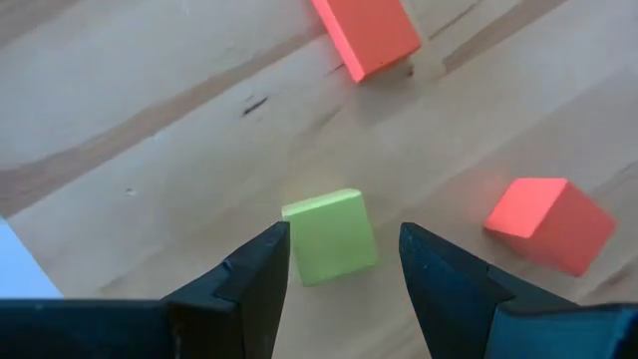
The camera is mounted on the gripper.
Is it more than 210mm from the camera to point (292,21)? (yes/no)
no
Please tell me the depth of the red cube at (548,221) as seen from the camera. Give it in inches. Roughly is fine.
5in
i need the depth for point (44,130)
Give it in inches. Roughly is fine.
5in
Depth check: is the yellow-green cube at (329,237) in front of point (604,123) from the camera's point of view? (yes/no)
yes
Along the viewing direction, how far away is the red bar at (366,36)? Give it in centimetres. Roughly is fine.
13cm
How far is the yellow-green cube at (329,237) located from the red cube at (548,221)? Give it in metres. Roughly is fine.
0.09m
